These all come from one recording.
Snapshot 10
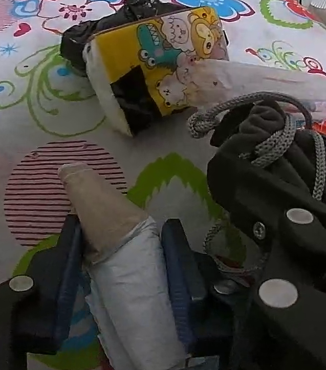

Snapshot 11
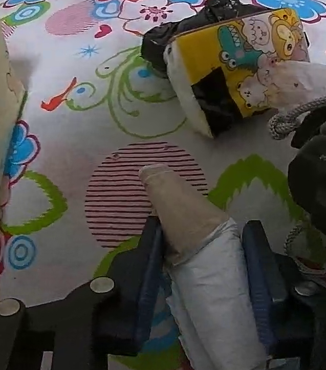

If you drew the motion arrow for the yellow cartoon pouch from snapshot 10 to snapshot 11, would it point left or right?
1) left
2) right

2) right

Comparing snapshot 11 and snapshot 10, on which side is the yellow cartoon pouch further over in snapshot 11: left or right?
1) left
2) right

2) right

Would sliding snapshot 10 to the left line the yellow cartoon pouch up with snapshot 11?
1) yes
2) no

2) no

